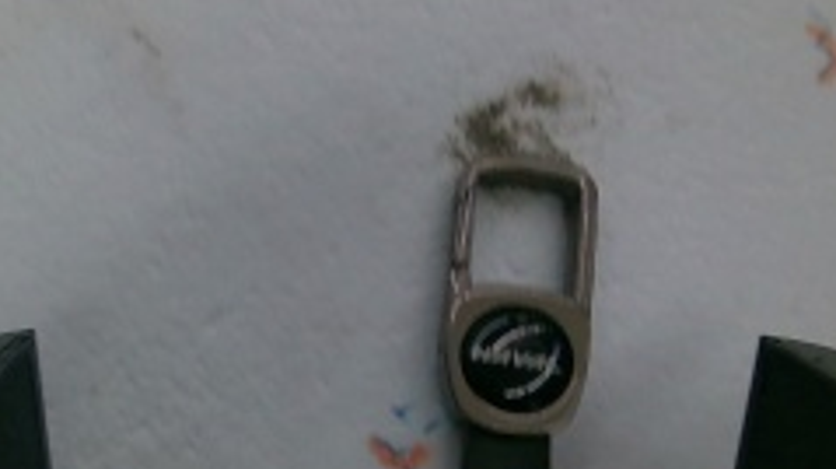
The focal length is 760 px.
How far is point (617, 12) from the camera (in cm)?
13.1
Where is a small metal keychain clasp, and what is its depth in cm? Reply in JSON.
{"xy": [519, 330], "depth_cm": 11.1}
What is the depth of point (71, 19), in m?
0.132
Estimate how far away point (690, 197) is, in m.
0.124
